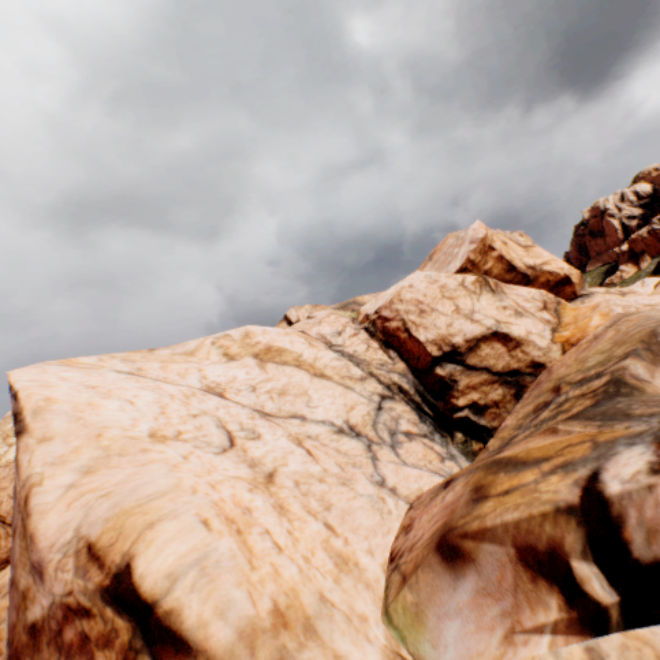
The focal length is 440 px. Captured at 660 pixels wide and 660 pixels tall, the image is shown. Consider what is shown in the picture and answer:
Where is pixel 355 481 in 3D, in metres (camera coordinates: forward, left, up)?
(11.78, -0.75, -4.20)

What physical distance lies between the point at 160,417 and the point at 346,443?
5.68 metres

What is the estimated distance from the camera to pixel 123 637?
6096 millimetres

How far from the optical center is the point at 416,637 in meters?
6.46

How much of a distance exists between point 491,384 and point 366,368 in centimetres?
505

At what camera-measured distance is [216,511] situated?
752 centimetres

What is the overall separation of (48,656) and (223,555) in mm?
3308

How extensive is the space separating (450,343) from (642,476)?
40.3 ft

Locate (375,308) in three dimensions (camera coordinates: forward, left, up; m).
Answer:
(20.71, -2.21, 0.97)

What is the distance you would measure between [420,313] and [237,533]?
1322cm

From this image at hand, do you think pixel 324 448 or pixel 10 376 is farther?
pixel 324 448

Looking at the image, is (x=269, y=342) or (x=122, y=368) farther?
(x=269, y=342)

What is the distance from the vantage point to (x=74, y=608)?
6.60 metres

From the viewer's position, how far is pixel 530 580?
231 inches

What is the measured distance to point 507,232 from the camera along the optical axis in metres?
26.2

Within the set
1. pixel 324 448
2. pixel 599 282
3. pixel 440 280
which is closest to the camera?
pixel 324 448

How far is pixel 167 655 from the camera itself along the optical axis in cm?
554

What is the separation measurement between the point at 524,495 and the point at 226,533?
4788mm

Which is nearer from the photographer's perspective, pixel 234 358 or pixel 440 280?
pixel 234 358

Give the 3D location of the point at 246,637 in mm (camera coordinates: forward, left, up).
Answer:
(5272, 1002, -3771)

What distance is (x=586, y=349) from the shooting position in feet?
41.5

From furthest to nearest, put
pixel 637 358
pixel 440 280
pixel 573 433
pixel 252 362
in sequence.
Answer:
pixel 440 280, pixel 252 362, pixel 637 358, pixel 573 433

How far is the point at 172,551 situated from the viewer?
6.50m
